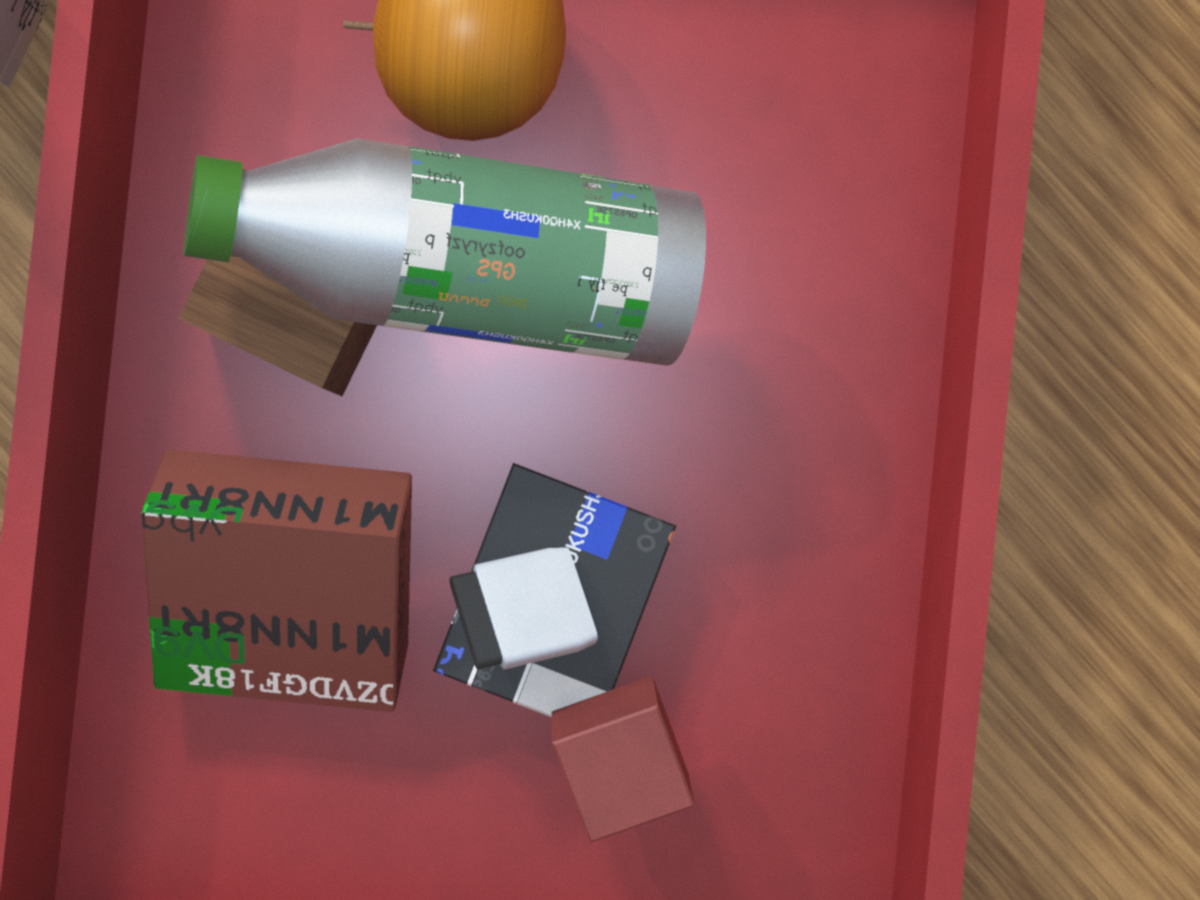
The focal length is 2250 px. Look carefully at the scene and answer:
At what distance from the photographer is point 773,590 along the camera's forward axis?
75.3 cm

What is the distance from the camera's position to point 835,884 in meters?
0.750

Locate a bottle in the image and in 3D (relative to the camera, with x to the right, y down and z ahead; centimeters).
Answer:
(463, 246), at (-4.0, -5.9, 65.5)

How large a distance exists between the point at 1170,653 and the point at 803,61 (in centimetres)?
23.4

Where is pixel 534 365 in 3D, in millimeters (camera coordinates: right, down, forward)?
(-22, -28, 756)

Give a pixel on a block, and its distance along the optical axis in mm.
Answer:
(621, 759), 688 mm

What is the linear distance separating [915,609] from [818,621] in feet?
0.107

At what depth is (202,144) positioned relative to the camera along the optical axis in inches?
29.88

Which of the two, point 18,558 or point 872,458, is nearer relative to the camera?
point 18,558

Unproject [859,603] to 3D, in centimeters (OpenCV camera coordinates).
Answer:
(8.7, 5.1, 75.3)

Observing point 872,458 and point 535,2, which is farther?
point 872,458

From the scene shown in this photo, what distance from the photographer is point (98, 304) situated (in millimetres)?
732

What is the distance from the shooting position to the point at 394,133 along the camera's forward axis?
75.8cm

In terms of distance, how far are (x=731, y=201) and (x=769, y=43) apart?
5.5 cm

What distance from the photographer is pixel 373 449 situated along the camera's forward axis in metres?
0.756

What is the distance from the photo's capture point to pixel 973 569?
681 millimetres

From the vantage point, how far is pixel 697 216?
26.70 inches

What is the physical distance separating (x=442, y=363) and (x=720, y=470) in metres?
0.100
